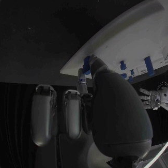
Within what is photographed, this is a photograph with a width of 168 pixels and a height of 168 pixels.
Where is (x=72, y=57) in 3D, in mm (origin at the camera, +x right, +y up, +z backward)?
(-23, 42, -137)

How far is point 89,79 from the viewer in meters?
0.30

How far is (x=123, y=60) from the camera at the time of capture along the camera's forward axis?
0.13 meters

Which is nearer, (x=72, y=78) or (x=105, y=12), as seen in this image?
(x=105, y=12)

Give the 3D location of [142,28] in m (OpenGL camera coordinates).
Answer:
(0.071, 0.058, -0.055)

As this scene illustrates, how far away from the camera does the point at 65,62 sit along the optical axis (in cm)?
15.7

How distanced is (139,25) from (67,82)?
0.872 feet

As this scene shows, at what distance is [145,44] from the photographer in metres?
0.08

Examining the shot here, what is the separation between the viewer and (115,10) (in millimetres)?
61

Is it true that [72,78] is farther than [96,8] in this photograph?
Yes

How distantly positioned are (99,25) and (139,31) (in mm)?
56

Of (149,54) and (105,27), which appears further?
(149,54)

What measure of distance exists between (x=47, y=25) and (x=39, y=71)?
12.2cm

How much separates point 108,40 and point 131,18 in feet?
0.12

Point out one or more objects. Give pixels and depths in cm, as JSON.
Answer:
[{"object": "small blue peg", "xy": [85, 66], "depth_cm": 13.3}]

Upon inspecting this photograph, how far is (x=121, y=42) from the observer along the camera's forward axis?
82 millimetres

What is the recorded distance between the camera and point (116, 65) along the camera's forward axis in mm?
150

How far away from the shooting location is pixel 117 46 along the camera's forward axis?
0.300ft
